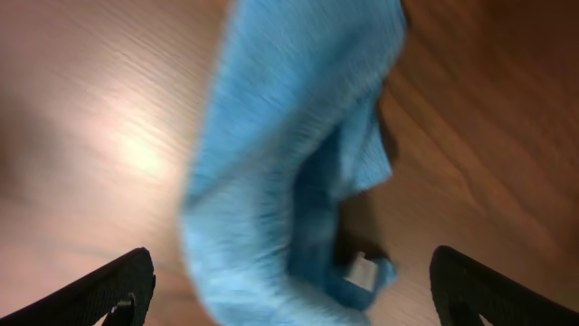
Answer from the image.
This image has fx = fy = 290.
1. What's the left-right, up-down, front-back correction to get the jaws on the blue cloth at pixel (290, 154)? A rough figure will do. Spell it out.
Two millimetres to the right; six millimetres up; eighty millimetres forward.
